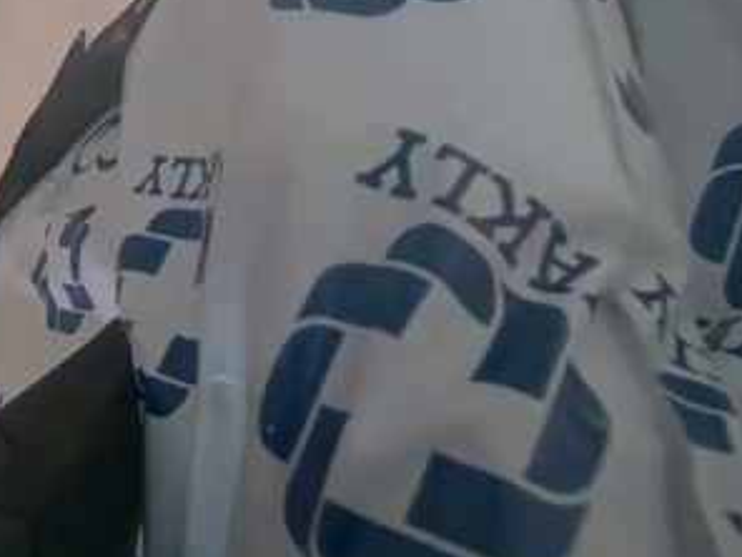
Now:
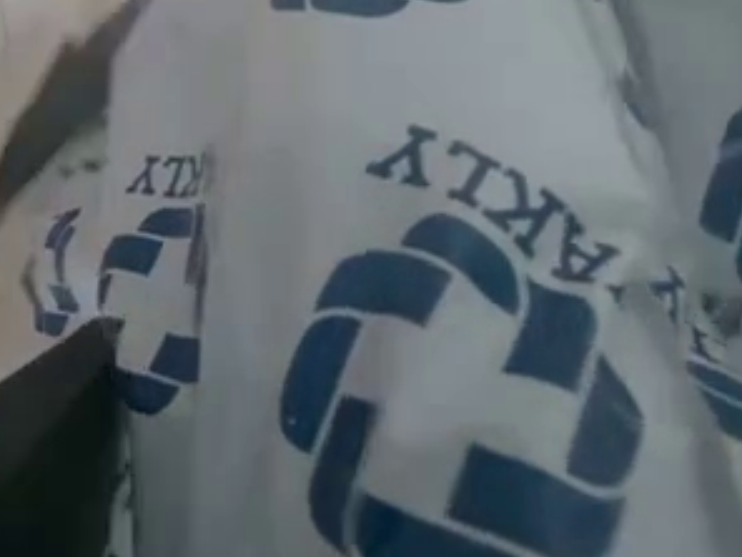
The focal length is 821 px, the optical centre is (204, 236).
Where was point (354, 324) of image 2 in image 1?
moved
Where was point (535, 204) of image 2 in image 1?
moved
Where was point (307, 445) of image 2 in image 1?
moved
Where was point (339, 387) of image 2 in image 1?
moved
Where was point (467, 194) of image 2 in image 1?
moved
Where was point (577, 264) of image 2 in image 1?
moved
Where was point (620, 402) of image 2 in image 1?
on the gripper
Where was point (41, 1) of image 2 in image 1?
out of view
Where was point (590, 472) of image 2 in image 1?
on the gripper
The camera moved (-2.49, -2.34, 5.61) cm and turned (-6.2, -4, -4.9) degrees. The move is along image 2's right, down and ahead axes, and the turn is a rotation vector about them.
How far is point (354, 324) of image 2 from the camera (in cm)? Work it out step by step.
Same point in image 1: it moved, so can't triangulate
Depth ≈ 7.7 cm
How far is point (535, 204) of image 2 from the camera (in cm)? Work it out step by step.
Same point in image 1: it moved, so can't triangulate
Depth ≈ 7.8 cm
